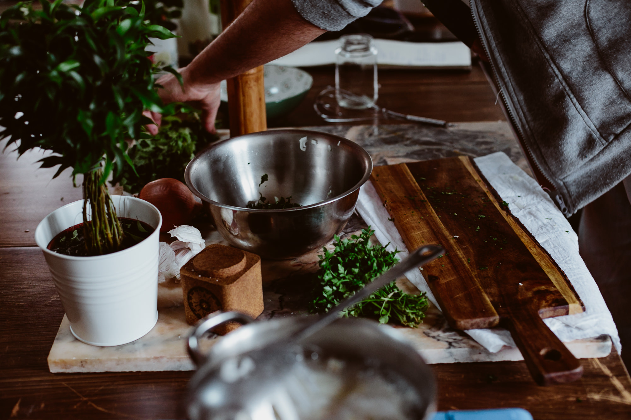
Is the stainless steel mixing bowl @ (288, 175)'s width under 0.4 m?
Yes
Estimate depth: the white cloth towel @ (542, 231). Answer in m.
~0.887 m
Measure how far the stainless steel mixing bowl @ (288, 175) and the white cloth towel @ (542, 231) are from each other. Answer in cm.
~33.5 cm
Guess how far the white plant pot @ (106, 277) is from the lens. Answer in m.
~0.684 m
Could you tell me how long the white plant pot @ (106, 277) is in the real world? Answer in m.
~0.149 m
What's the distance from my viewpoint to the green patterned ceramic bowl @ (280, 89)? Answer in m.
~1.303 m
